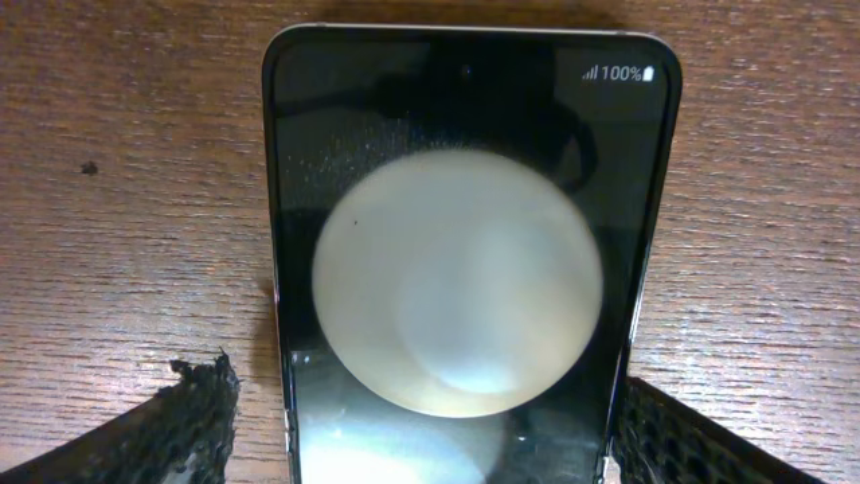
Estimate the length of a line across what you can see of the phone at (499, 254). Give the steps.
Real span ~ 6.9 cm
Endpoints: (274, 254), (647, 254)
Apparent span = 647 - 274 = 373 px
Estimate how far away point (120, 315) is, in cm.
10.4
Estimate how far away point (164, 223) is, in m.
0.096
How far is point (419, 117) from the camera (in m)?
0.073
